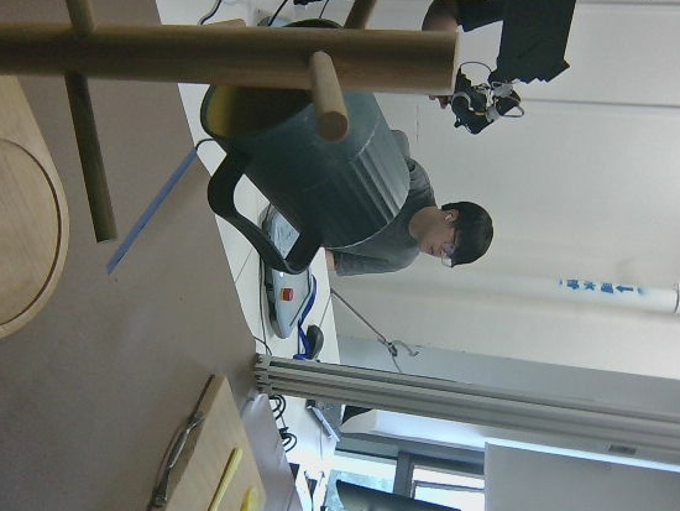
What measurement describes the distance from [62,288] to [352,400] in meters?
0.504

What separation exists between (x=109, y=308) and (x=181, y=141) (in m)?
0.197

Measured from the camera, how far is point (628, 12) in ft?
7.282

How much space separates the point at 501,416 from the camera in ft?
2.596

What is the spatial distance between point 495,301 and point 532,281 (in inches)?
8.12

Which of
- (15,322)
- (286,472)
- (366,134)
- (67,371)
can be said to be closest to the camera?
(366,134)

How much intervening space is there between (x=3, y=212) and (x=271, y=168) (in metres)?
0.211

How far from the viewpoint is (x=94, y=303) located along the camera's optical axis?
0.486 m

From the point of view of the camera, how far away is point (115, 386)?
1.723 feet

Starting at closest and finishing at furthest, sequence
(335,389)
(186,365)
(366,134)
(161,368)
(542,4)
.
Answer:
1. (366,134)
2. (161,368)
3. (186,365)
4. (335,389)
5. (542,4)

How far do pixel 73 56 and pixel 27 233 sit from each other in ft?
0.605

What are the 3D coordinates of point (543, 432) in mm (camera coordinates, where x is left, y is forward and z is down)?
(-278, 782, 242)

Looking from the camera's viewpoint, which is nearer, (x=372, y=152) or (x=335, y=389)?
(x=372, y=152)

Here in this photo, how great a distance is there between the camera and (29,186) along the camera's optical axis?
395mm

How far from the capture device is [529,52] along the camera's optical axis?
1094 millimetres

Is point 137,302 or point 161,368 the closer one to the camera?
point 137,302

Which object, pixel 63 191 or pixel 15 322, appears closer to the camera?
pixel 15 322

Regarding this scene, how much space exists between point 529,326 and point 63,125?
2.742m

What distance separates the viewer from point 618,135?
8.347ft

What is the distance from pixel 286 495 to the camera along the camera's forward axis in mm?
1128

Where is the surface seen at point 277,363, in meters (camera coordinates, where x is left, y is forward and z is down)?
(0.095, 0.874, 0.164)

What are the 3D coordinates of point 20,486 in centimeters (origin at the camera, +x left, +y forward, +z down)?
(23.5, 41.6, 17.0)

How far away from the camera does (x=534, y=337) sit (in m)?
2.869
